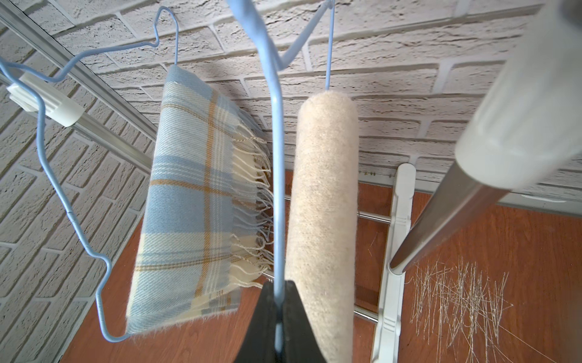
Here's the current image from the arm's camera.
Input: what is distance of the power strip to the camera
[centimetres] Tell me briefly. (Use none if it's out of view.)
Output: none
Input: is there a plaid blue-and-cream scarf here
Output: yes
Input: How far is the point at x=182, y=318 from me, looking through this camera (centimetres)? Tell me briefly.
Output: About 26.1 centimetres from the camera.
